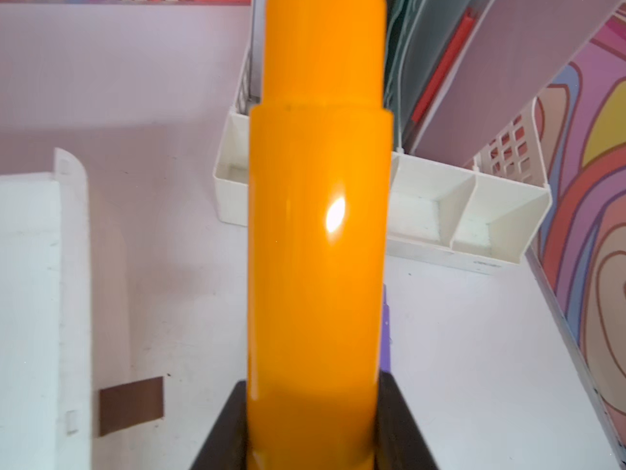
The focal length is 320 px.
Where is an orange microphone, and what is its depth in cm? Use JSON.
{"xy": [317, 223], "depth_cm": 6.9}
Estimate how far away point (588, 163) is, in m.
0.39
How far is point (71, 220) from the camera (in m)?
0.17
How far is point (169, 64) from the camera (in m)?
0.40
